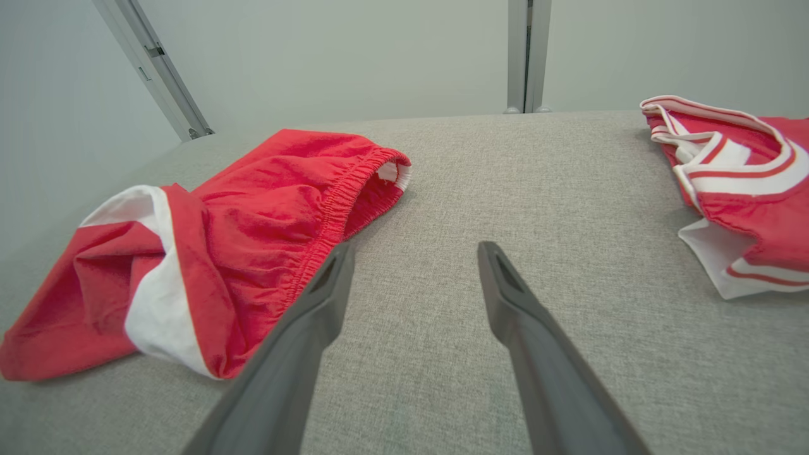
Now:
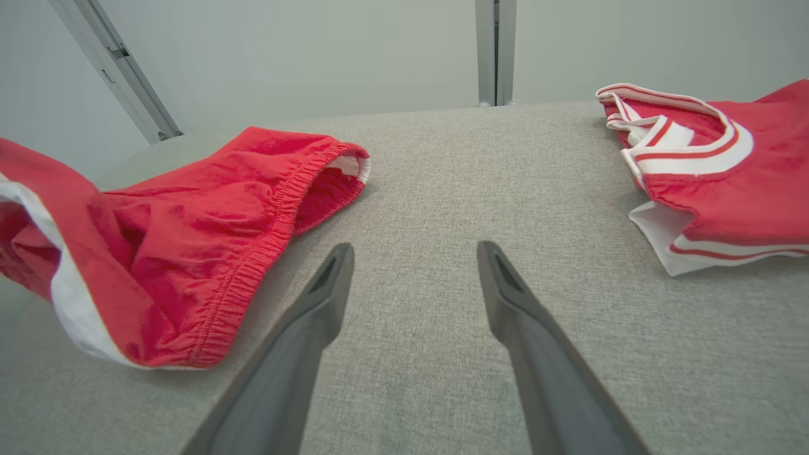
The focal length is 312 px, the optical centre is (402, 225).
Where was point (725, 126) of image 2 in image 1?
[781, 145]
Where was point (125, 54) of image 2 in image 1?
[161, 53]
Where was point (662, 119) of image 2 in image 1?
[717, 135]
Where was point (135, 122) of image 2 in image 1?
[168, 119]
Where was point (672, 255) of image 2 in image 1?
[729, 278]
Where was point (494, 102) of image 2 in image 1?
[522, 108]
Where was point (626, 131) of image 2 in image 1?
[673, 145]
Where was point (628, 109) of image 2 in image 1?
[675, 122]
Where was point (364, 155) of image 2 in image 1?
[406, 163]
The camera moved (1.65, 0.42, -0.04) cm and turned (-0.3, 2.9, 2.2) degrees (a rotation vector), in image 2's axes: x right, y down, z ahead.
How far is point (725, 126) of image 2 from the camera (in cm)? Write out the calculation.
Match in image 1: (781, 145)
Lens distortion: too large to triangulate
Depth ≈ 19.8 cm
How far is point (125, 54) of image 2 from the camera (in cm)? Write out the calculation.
Match in image 1: (161, 53)
Lens distortion: too large to triangulate
Depth ≈ 85.5 cm
